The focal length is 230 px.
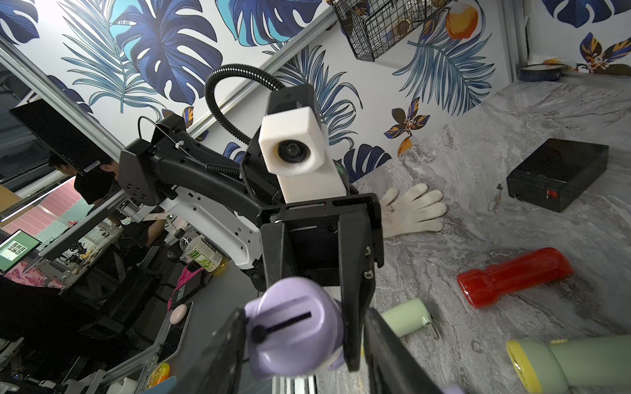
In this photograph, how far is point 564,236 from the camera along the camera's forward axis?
0.340 meters

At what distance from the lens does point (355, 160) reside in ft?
2.487

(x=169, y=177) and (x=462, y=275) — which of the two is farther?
(x=462, y=275)

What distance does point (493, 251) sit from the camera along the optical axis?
375 mm

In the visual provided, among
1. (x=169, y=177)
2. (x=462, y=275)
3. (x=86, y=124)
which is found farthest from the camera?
(x=86, y=124)

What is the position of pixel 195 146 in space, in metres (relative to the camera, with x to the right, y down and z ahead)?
(-0.168, -0.065, 0.306)

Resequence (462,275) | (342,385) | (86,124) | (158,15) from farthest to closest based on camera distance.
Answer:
1. (86,124)
2. (158,15)
3. (342,385)
4. (462,275)

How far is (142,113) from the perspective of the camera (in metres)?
0.589

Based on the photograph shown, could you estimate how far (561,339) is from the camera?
10.91 inches

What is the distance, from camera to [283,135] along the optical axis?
0.138 meters

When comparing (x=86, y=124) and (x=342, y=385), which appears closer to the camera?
(x=342, y=385)

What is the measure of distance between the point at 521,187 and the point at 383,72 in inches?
16.54

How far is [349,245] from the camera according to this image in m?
0.141

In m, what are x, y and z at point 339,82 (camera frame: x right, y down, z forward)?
(0.065, -0.298, 0.628)

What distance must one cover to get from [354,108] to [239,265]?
51.2 cm

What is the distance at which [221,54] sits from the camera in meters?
0.544

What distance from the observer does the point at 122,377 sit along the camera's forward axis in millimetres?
677

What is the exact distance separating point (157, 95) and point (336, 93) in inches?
18.97

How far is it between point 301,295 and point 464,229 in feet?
1.418

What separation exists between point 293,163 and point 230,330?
3.99 inches

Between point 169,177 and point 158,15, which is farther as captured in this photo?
point 158,15

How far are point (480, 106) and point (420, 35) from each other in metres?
0.241

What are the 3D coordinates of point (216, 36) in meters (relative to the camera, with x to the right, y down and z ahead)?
(-0.238, -0.359, 0.525)
